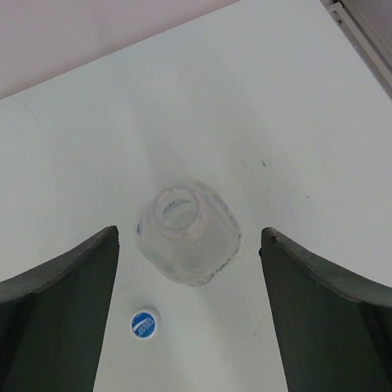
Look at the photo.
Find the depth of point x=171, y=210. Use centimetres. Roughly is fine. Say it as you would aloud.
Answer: thirty-seven centimetres
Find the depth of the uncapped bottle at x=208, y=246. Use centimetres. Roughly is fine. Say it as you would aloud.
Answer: thirty-six centimetres
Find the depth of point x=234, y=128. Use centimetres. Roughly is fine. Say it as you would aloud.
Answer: forty centimetres
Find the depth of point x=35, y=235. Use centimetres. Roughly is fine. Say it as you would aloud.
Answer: thirty-eight centimetres
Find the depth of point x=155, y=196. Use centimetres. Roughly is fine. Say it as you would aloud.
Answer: thirty-eight centimetres
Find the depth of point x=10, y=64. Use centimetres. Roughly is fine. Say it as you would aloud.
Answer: forty-three centimetres
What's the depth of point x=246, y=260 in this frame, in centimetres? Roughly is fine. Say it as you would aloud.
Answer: thirty-five centimetres
